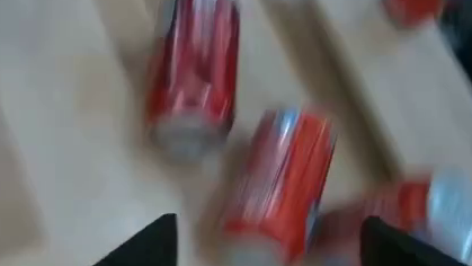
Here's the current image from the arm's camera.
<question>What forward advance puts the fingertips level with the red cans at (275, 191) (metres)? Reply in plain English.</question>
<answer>Along the gripper's pointing direction, the red cans at (275, 191) lies ahead of the fingertips by 0.121 m.</answer>
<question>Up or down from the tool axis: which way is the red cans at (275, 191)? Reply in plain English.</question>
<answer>In the gripper's own frame, the vertical direction toward the red cans at (275, 191) is down.</answer>
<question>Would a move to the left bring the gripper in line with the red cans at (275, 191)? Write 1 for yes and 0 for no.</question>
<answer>0</answer>
